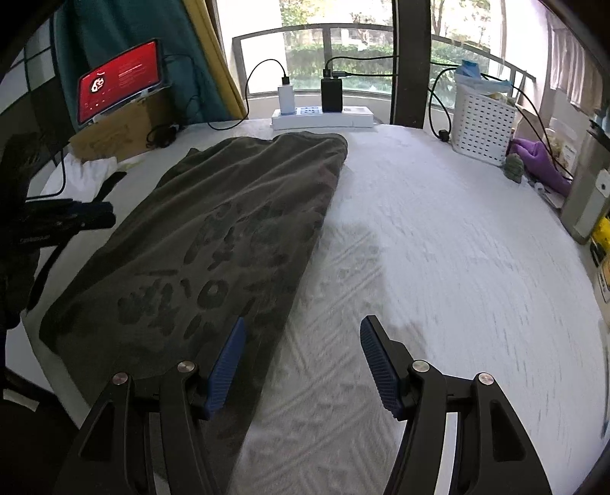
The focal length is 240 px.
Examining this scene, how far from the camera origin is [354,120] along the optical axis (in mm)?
362

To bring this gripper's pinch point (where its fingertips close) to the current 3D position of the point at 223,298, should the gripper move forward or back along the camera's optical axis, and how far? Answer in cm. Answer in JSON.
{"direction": "forward", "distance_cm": 2.4}

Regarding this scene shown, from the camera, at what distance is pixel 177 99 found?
0.433 metres

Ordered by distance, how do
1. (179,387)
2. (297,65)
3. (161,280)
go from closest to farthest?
(179,387), (161,280), (297,65)

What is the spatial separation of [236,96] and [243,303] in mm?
484

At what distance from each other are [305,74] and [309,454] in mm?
2232

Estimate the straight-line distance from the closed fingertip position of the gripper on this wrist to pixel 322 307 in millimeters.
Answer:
34

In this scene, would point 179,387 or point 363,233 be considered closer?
point 179,387

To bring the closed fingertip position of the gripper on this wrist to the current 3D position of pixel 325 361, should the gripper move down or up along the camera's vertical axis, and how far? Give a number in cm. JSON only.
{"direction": "down", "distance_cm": 2.5}

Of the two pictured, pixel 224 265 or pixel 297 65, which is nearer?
pixel 224 265

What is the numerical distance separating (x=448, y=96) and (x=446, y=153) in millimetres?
1853

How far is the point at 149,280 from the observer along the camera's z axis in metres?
0.166

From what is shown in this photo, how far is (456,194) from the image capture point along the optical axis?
22.8cm

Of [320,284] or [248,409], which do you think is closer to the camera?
[248,409]

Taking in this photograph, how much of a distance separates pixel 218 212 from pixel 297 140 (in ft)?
0.454

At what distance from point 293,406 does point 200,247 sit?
0.466ft

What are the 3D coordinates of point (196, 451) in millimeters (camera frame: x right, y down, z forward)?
(-28, 51, 43)

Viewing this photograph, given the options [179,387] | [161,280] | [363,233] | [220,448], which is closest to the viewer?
[179,387]

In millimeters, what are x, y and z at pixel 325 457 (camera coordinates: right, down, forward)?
(13, 111, 98)

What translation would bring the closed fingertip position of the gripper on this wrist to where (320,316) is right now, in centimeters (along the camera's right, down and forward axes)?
(1.1, 0.1, 2.7)

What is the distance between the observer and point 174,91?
0.413m

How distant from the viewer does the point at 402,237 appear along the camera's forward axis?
19.4 cm

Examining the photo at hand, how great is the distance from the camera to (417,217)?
0.208 metres

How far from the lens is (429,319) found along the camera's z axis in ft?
0.473

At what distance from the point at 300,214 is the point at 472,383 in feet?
0.569

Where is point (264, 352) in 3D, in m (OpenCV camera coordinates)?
(-0.023, 0.055, 0.134)

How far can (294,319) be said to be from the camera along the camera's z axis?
15.7cm
